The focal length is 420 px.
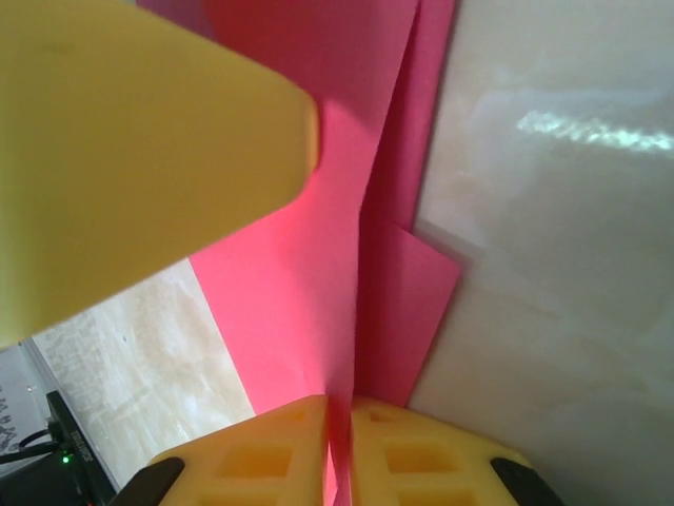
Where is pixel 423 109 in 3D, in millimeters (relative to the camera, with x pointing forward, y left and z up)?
(62, -13, 22)

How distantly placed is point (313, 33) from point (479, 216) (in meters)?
0.04

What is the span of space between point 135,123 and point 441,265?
0.155 ft

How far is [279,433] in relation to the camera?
7.1 centimetres

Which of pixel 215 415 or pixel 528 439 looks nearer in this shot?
pixel 528 439

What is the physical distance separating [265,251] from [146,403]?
0.505 feet

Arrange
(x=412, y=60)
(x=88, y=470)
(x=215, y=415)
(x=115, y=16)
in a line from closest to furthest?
(x=115, y=16) → (x=412, y=60) → (x=215, y=415) → (x=88, y=470)

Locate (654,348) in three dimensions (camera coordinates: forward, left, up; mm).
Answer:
(50, -38, -11)

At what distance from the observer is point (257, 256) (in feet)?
0.34

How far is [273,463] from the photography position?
0.232ft

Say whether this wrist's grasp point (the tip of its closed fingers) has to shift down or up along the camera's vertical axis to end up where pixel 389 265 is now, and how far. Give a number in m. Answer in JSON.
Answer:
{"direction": "up", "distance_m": 0.034}

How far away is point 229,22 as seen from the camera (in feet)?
0.28

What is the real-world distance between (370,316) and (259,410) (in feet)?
0.21

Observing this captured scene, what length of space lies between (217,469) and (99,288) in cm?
3.7

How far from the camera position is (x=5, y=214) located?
0.111 ft

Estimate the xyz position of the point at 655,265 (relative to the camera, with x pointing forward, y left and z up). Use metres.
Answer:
(0.048, -0.037, -0.001)

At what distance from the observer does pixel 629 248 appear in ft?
0.16

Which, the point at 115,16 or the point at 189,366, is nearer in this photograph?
the point at 115,16

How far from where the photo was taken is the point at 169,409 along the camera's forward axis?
18.7 cm

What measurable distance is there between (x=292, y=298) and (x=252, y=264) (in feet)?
0.05

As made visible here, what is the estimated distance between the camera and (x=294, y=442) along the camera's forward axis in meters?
0.07

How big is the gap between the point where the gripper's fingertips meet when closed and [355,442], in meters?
0.03

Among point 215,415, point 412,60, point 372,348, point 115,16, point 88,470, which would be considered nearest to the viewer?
point 115,16

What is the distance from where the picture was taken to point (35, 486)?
352 millimetres

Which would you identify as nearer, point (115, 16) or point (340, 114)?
point (115, 16)

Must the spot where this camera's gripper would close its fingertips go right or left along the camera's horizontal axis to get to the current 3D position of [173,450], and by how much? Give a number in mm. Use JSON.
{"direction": "left", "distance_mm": 27}

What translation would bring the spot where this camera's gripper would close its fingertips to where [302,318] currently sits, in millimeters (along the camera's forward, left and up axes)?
(3, 9, 21)
